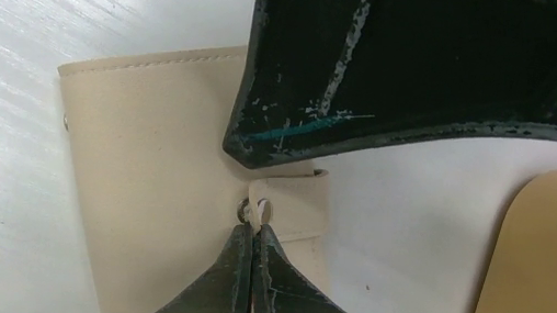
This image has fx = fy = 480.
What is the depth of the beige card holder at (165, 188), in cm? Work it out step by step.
True size ~ 7.5 cm
Edges: (78, 193), (311, 162)
Apparent size = sqrt((311 - 78)**2 + (193 - 162)**2) = 235 px
Depth = focal length * true size / apparent size = 480 * 7.5 / 235 = 15.3 cm
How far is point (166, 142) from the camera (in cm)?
14.4
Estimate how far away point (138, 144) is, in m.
0.142
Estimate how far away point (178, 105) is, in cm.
14.4
